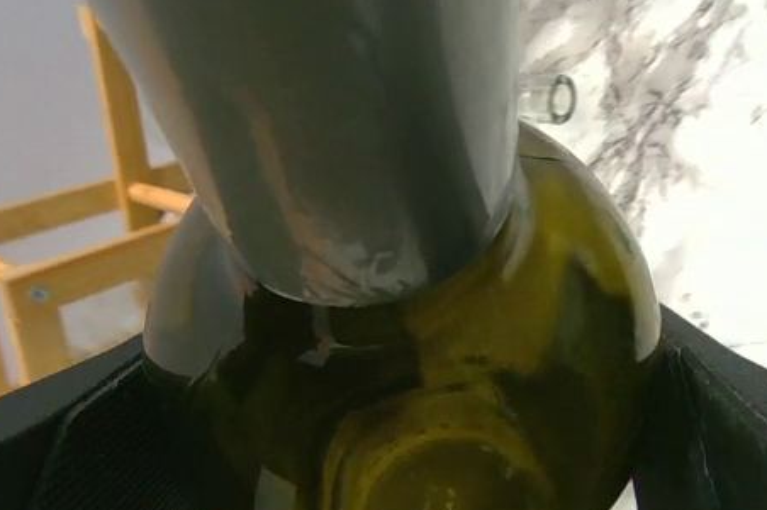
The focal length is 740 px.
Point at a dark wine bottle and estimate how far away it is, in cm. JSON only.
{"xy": [404, 431], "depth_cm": 8.8}
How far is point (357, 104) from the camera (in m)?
0.062
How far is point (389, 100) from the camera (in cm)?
6.3
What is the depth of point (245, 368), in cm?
8.9
